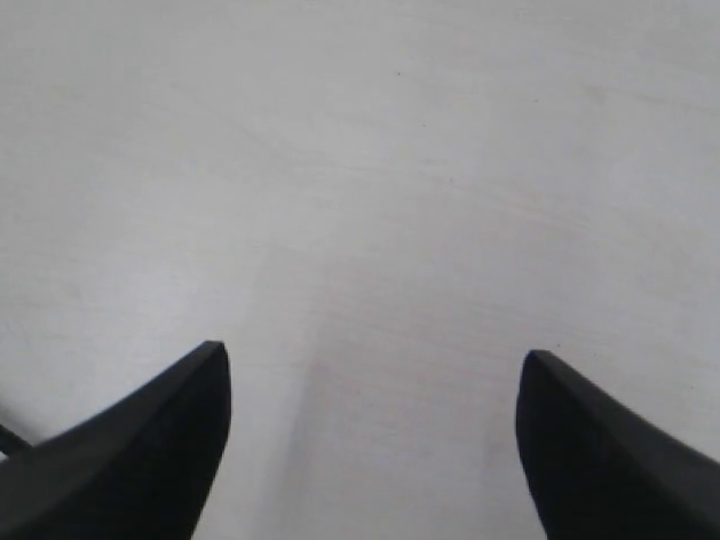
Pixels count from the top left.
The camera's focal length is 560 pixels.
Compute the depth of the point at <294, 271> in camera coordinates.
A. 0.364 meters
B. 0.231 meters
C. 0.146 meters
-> B. 0.231 meters
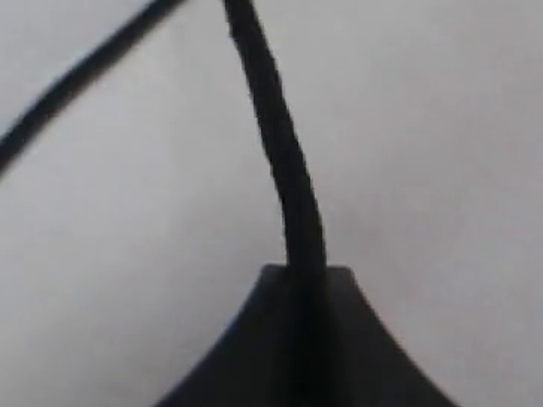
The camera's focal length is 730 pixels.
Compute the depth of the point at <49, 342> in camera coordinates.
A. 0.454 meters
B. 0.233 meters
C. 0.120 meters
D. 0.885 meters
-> B. 0.233 meters
